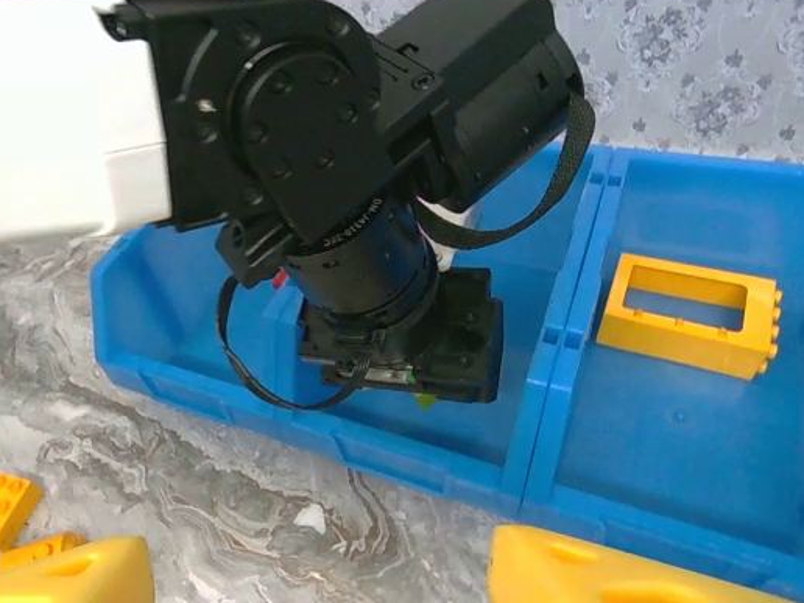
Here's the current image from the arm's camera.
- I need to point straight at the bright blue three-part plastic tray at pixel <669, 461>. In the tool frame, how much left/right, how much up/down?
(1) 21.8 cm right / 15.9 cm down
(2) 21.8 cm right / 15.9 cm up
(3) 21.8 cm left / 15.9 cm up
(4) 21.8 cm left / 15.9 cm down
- (1)
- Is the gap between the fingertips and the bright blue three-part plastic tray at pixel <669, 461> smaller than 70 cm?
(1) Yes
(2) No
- (1)
